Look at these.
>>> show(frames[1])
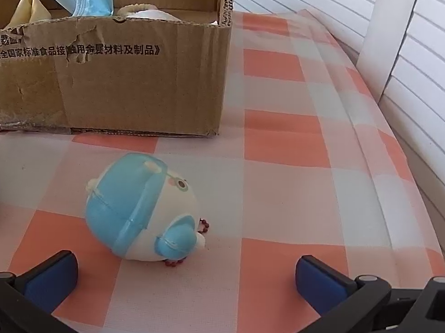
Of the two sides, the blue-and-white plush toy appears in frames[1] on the left.
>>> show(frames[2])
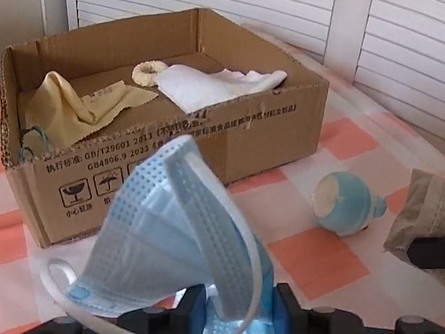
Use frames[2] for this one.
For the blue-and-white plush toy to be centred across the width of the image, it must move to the left.
